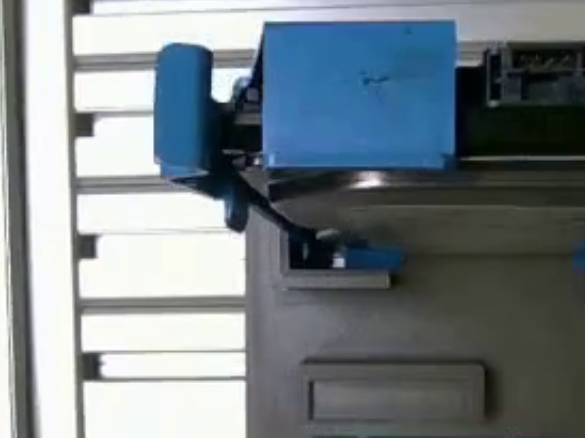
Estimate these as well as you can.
How much more distant from the viewpoint is pixel (460, 430) than pixel (489, 171)?
Answer:
Close to 130 millimeters.
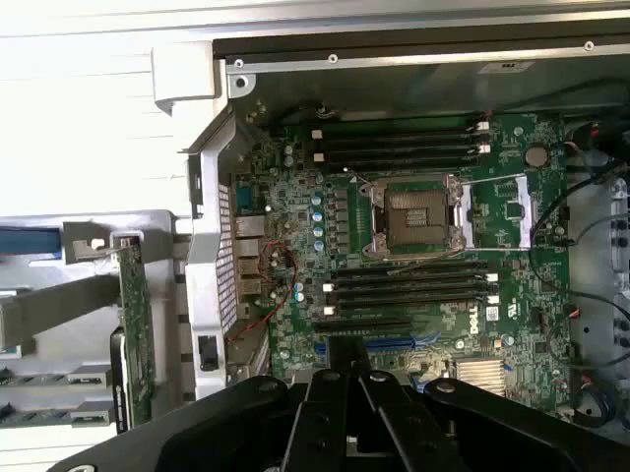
How much more distant from the viewpoint is the motherboard located at (532, 324) than pixel (487, 398)?
Answer:
Close to 265 millimeters.
